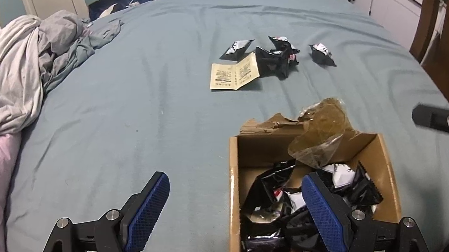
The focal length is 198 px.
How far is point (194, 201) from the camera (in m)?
0.219
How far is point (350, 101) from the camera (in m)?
0.316
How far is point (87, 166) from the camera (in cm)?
24.3
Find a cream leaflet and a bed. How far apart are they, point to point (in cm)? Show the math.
Cream leaflet: pixel (235, 75), depth ≈ 35.2 cm
Bed: pixel (143, 101), depth ≈ 32.2 cm
Gap across the image ≈ 17.1 cm
Depth gap = 35.2 - 32.2 = 3.0 cm
Total distance = sqrt(gap across the image^2 + depth gap^2) = sqrt(17.1^2 + 3.0^2) = 17.4 cm
